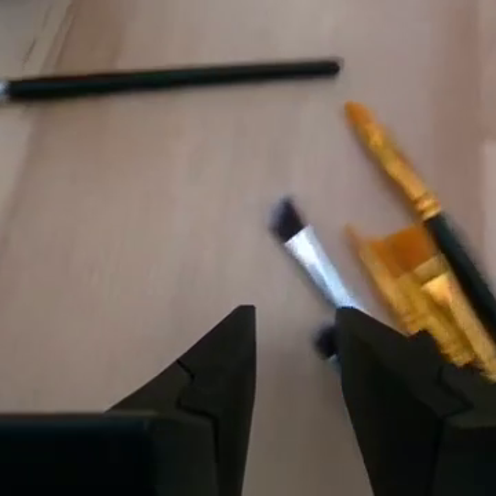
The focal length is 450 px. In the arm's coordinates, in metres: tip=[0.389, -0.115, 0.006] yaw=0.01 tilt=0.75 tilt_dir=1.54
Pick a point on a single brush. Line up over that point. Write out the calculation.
Single brush: at (87, 83)
Going straight down, the gripper lands at: (293, 339)
Offset right in the picture: about -0.064 m
Offset up in the picture: about 0.080 m
Picture right, in the arm's axes = (cos(yaw), sin(yaw)) = (cos(0.01), sin(0.01)) = (1.000, 0.010)
Picture up, in the arm's axes = (-sin(yaw), cos(yaw)) = (-0.010, 1.000)
Move = offset right * picture right + offset up * picture up = -0.064 * (1.000, 0.010) + 0.080 * (-0.010, 1.000) = (-0.065, 0.079) m
Goal = tip + move = (0.389, -0.115) + (-0.065, 0.079) = (0.324, -0.036) m
Length of the move = sqrt((-0.065)^2 + 0.079^2) = 0.102 m
Lined up before moving (within 0.02 m)? 0.102 >= 0.02, so no
